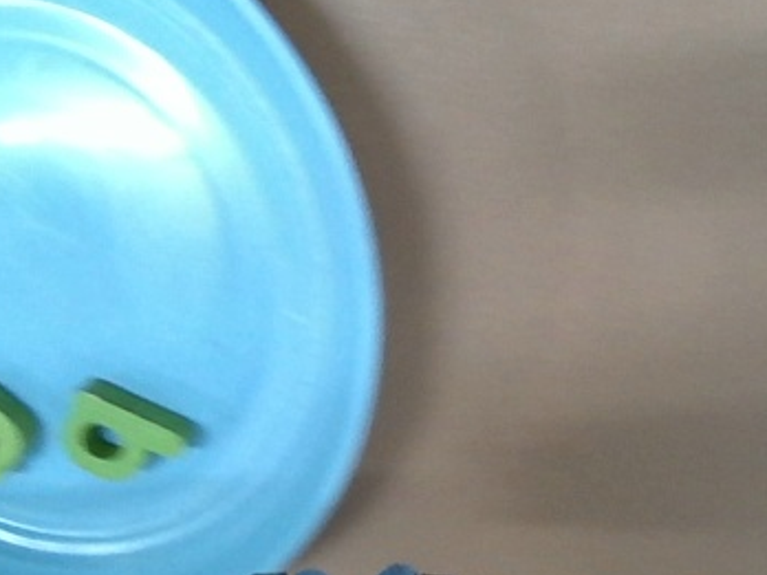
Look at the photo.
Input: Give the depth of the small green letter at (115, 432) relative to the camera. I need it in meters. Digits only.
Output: 0.227
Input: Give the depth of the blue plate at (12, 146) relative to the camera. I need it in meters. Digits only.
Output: 0.216
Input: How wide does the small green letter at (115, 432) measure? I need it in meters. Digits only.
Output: 0.028
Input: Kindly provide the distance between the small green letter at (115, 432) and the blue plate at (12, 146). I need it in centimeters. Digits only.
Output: 7.8
